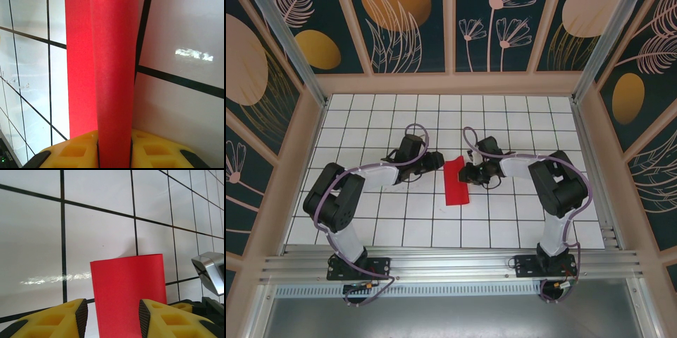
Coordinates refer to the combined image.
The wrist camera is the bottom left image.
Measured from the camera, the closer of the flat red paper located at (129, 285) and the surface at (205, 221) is the flat red paper located at (129, 285).
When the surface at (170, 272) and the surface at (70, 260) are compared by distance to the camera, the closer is the surface at (70, 260).
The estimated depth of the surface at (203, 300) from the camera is 19 cm.
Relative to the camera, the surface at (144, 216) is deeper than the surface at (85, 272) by 7 cm.
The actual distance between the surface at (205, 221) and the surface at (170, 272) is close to 22 cm.
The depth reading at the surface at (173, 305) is 19 cm.
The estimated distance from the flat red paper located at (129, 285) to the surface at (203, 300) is 11 cm.
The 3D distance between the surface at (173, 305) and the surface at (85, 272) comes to 13 cm.
